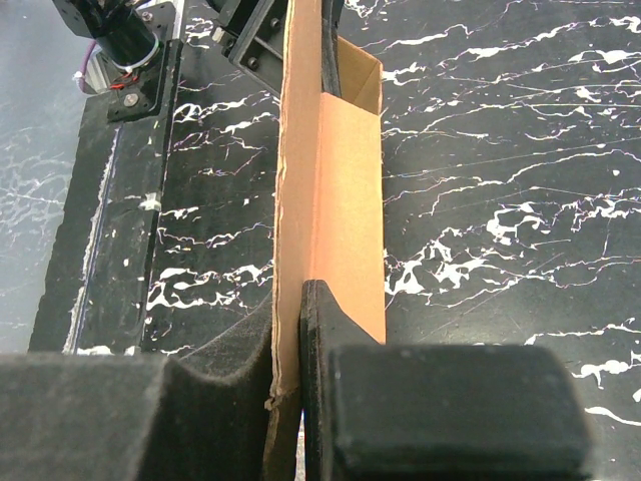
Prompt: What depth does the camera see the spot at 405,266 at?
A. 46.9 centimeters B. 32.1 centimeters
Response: B

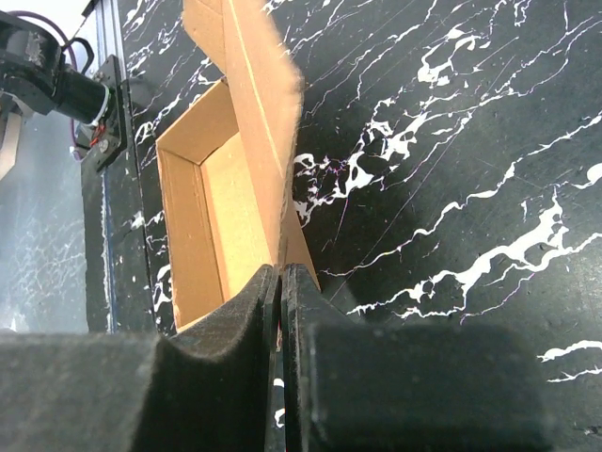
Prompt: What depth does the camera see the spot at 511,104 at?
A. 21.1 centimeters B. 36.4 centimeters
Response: A

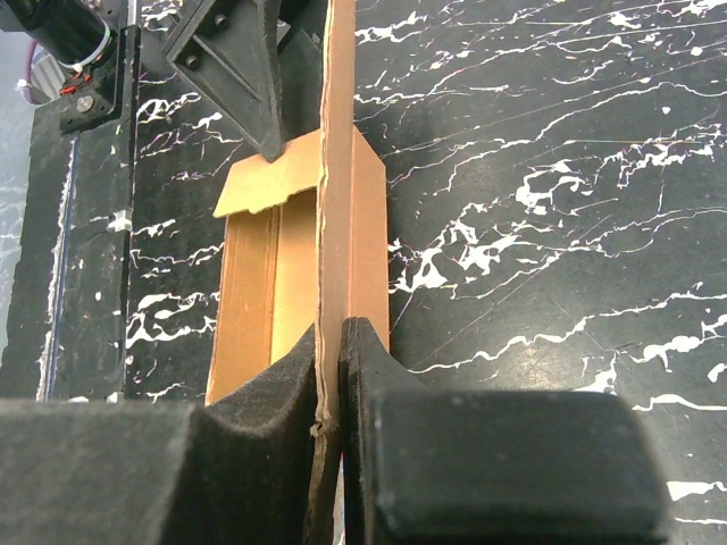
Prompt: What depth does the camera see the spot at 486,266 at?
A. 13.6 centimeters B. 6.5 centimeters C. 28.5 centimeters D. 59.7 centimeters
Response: C

